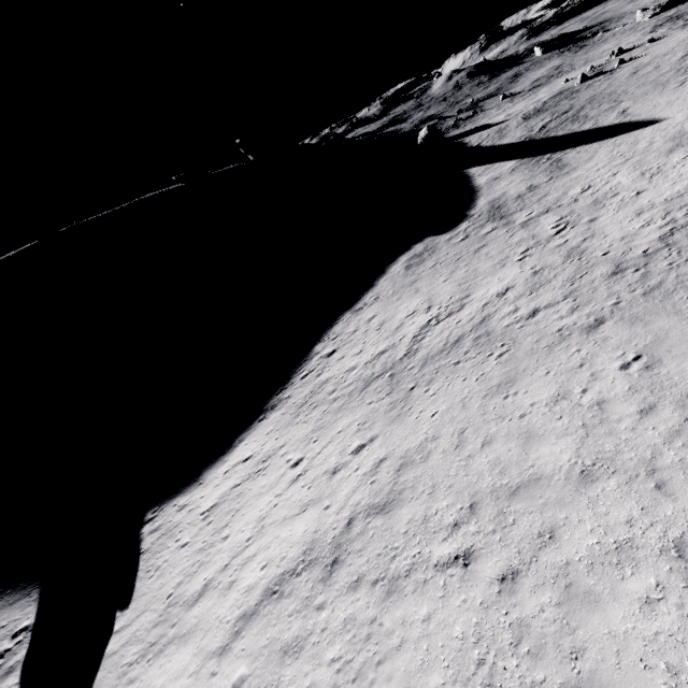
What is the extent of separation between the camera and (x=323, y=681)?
26.6 feet

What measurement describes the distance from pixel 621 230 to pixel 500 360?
35.1 feet

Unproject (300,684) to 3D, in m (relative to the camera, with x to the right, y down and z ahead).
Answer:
(-1.05, 8.22, 8.31)

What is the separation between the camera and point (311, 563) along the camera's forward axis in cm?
1101

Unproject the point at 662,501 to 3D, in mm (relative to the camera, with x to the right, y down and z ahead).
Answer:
(6844, 3382, 7387)

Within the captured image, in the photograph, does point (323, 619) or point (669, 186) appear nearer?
point (323, 619)

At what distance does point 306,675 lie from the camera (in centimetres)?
840

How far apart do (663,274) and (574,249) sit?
17.8 ft

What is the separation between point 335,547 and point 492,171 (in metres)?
41.7

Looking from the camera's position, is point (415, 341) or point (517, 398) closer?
point (517, 398)

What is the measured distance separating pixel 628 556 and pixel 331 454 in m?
10.3

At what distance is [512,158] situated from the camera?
1522 inches

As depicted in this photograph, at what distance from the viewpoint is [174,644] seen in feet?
37.2

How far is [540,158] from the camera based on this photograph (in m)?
34.8

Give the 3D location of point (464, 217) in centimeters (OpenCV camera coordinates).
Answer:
(1119, -1169, 3183)

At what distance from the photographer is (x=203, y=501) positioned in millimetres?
17328

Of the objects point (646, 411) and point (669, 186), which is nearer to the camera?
point (646, 411)

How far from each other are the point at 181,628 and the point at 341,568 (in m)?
6.44

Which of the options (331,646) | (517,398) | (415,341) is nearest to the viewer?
(331,646)

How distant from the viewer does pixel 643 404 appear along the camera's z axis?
30.6ft

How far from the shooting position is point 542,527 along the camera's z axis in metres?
8.20

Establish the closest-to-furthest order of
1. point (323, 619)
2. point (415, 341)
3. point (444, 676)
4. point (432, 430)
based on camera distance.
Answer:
point (444, 676), point (323, 619), point (432, 430), point (415, 341)

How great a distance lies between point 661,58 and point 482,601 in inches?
2270
